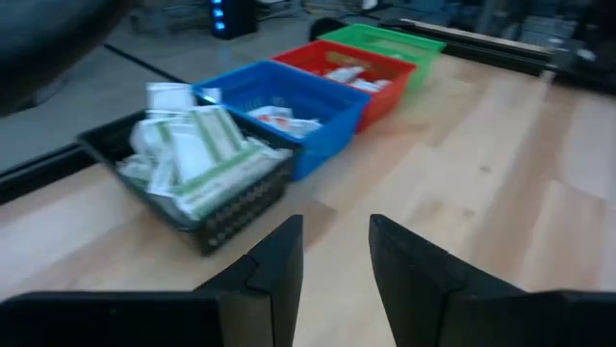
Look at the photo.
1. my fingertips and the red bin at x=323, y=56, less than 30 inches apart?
Yes.
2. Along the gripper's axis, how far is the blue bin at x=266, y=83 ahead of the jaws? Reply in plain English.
11.9 inches more.
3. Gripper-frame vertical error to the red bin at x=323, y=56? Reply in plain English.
The up/down offset of the red bin at x=323, y=56 from the tool axis, in the gripper's own frame, is 2.6 inches up.
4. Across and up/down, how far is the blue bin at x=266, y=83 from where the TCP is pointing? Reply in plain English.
The offset is 2.6 inches to the left and 1.3 inches up.
